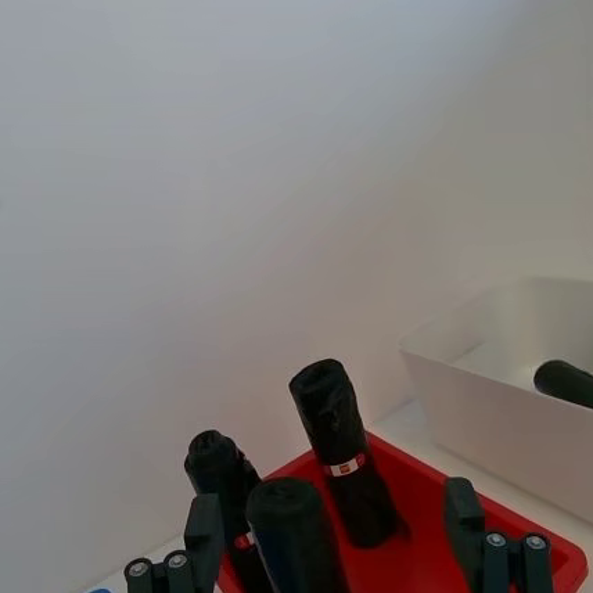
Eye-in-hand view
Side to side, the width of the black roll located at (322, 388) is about 3.8 cm.
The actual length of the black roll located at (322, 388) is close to 15.9 cm.
